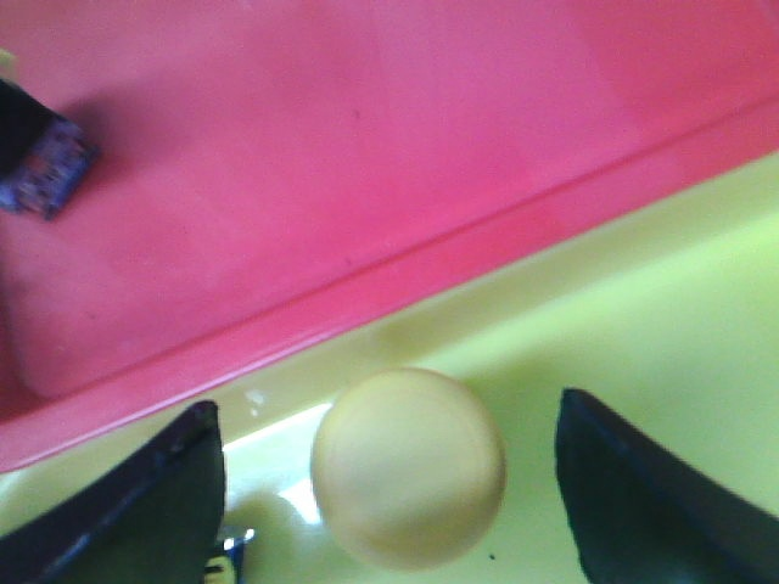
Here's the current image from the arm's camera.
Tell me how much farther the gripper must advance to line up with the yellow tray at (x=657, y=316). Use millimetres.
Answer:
80 mm or so.
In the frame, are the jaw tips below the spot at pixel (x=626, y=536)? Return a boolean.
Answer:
False.
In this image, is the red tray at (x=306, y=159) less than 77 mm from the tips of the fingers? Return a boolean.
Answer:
False
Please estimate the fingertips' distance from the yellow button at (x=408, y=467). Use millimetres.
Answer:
The fingertips are 5 mm from the yellow button at (x=408, y=467).
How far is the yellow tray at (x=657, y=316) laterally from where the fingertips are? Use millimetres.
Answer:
Should be 84 mm right.
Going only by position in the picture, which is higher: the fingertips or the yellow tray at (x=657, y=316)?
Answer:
The yellow tray at (x=657, y=316) is higher in the picture.
